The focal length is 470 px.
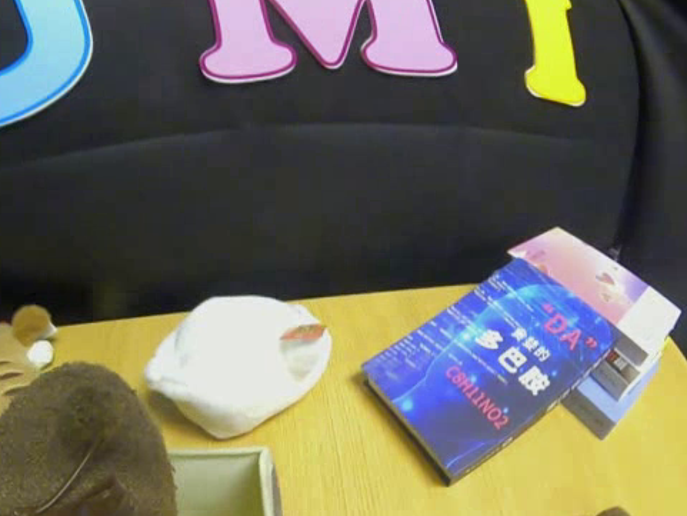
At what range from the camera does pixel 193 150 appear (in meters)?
0.55

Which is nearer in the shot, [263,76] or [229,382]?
[229,382]

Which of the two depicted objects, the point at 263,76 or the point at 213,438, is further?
the point at 263,76

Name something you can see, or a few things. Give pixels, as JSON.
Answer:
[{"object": "open storage box", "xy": [274, 510]}]

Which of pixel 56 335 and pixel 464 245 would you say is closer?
pixel 56 335

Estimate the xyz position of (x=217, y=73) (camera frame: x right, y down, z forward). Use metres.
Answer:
(-0.123, -0.257, 0.514)

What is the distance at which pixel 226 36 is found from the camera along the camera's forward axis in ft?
1.62

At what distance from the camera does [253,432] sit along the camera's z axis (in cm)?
44.2

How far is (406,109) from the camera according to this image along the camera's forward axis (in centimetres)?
62.4

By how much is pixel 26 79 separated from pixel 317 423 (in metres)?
0.56

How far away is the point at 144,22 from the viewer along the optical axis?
451 millimetres

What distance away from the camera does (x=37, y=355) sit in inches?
18.54

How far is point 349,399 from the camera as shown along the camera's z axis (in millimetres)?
497

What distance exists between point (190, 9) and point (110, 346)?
502mm

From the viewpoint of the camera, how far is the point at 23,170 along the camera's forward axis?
18.99 inches

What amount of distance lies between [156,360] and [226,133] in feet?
1.08

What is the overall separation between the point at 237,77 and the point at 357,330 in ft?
1.26

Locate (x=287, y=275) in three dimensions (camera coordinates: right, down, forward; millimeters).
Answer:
(-82, 29, 691)
